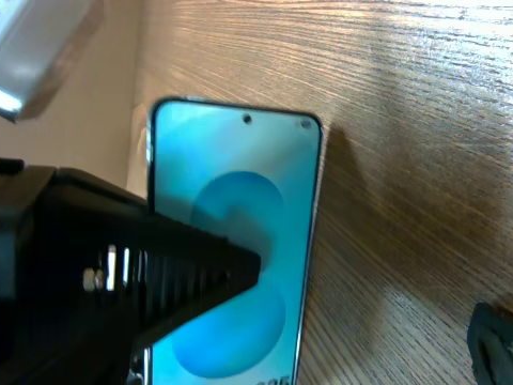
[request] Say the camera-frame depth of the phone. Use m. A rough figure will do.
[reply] About 0.13 m.
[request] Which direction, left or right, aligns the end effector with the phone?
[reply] Left.
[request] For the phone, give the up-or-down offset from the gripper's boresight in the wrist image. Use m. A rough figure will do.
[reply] 0.03 m up.
